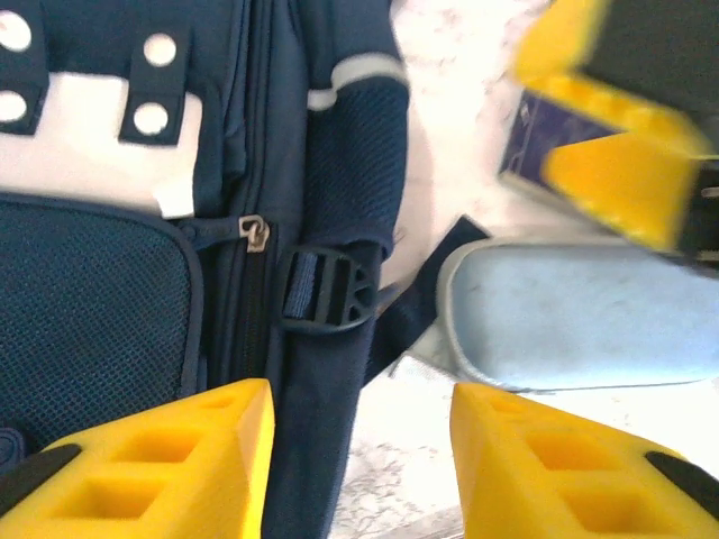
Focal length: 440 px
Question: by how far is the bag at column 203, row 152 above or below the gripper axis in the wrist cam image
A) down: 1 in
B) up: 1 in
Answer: B)

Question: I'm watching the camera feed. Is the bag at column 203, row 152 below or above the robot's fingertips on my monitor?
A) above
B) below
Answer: A)

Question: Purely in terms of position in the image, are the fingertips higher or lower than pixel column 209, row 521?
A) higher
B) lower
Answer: A)

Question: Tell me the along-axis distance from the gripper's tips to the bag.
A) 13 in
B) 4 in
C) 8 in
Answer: B)

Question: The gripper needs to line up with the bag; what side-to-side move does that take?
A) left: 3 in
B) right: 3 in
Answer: A)

